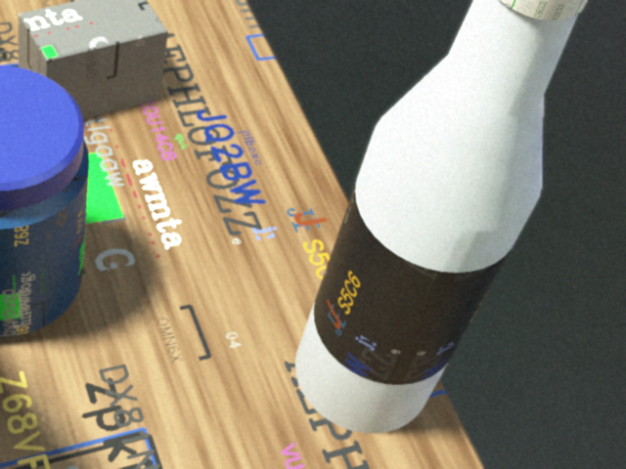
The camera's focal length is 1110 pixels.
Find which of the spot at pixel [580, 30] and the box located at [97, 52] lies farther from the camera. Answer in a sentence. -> Between the spot at pixel [580, 30] and the box located at [97, 52], the one lying at greater depth is the spot at pixel [580, 30].
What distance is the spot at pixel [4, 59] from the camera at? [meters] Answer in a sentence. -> The camera sees the spot at pixel [4, 59] at a depth of 0.554 m.
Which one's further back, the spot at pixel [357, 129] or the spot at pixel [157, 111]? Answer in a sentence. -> Depth comparison of the spot at pixel [357, 129] and the spot at pixel [157, 111]: the farther is the spot at pixel [357, 129].
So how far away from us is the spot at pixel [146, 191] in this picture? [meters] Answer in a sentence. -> The distance from the camera to the spot at pixel [146, 191] is 0.520 m.
